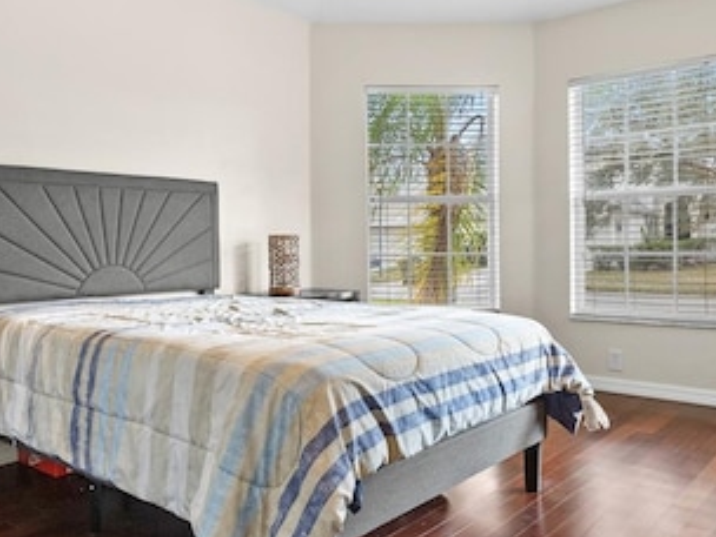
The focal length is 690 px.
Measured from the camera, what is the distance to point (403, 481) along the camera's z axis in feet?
6.92

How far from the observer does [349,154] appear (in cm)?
502

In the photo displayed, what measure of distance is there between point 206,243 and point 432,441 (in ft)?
7.92

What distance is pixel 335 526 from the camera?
1.71m

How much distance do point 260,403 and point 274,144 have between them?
3.17 meters

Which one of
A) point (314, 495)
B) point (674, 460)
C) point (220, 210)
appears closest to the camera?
point (314, 495)

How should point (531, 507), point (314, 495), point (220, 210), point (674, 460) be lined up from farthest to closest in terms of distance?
1. point (220, 210)
2. point (674, 460)
3. point (531, 507)
4. point (314, 495)

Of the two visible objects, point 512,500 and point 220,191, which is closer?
point 512,500

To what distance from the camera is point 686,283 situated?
4.69 metres

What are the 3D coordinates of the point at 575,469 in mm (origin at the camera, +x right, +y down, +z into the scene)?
(973, 907, 3280)

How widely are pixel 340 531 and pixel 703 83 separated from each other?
403cm

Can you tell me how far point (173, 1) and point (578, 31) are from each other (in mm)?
2806

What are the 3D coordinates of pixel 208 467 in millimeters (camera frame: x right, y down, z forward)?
(-412, 536, 1870)

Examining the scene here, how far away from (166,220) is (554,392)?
2.29 meters

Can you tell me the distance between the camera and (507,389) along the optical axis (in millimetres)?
2511

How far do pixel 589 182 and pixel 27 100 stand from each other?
3.70 meters

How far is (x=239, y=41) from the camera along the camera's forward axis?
4.43m

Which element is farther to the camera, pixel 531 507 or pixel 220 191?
pixel 220 191

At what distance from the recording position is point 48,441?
2.41m

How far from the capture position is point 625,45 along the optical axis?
15.6 feet

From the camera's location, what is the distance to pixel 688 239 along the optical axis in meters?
4.68

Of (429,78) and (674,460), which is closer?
(674,460)

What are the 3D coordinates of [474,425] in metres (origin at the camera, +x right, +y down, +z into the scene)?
(0.38, 0.51, 2.36)
